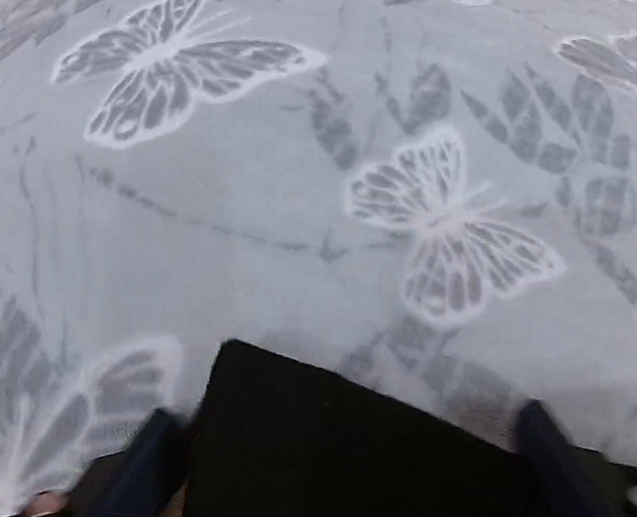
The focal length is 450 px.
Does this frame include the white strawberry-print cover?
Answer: No.
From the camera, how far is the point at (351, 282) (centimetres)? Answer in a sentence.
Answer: From the viewpoint of this photo, the point at (351, 282) is 13.4cm away.
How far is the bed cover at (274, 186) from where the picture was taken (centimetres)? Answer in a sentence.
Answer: Relative to the camera, the bed cover at (274, 186) sits at a depth of 15.2cm.
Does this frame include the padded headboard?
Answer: No.
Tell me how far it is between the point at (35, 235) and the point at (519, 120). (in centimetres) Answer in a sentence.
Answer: Taking depth into account, the point at (35, 235) and the point at (519, 120) are 19.6cm apart.
